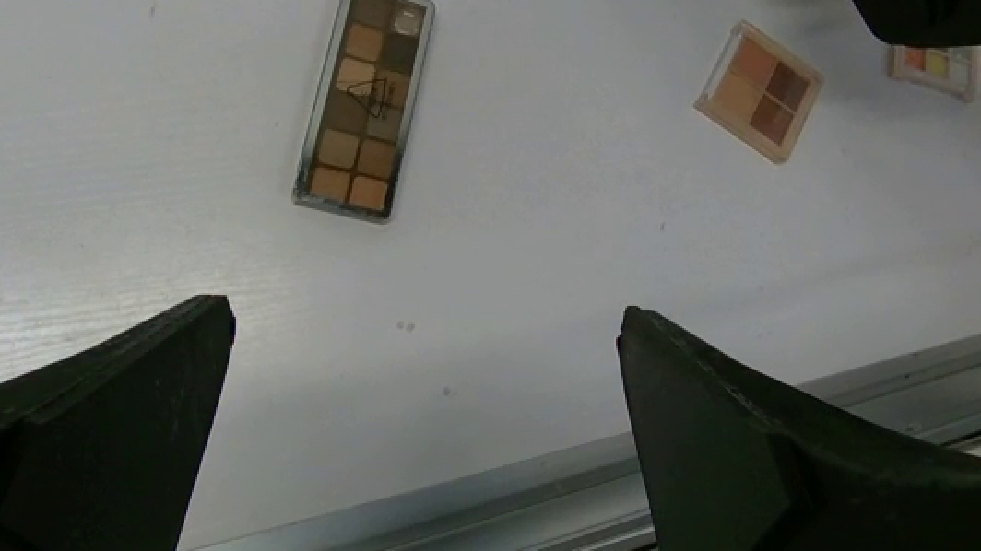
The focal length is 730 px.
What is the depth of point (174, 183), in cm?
36.4
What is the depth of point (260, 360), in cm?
36.1
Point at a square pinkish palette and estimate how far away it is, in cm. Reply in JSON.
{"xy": [756, 89], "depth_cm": 45.4}
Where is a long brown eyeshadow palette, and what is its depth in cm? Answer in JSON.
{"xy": [366, 100], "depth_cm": 38.9}
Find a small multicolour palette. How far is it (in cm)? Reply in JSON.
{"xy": [933, 67], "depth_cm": 49.3}
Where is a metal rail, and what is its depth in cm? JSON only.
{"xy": [469, 527], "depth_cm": 37.5}
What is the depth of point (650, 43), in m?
0.443
